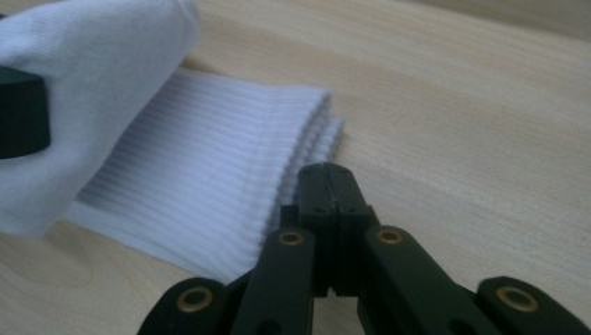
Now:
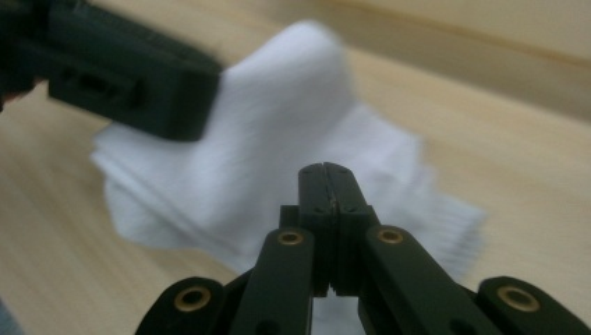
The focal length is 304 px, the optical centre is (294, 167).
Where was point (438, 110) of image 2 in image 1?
[288, 13]
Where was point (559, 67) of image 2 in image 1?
out of view
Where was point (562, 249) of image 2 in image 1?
[394, 140]
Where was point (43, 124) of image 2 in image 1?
out of view
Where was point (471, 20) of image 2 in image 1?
out of view
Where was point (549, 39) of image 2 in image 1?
out of view
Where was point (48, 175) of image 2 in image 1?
out of view
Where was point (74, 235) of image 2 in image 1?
out of view
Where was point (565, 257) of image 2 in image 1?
[396, 148]
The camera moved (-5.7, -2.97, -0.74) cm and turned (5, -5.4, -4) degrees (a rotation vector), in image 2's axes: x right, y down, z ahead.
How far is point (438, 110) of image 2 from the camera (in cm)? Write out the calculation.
Same point in image 1: (288, 13)
Lens distortion: small
Corrected for the turn = (288, 13) rotated by (-5, 5.4, 4) degrees = (326, 45)
Disparity in x = 326 - 438 = -112 px
Pixels from centre = 326 - 294 = 32 px
Depth = (focal length × move right - pixels from centre × move ahead) / disparity = (304 × (-5.7) - 32 × (-0.74)) / (-112) = (-1732.8 - (-23.68)) / (-112) = -1709.12 / (-112) = 15.3 cm
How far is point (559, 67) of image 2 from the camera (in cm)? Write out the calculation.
Same point in image 1: out of view, so can't triangulate
Depth ≈ 14.4 cm
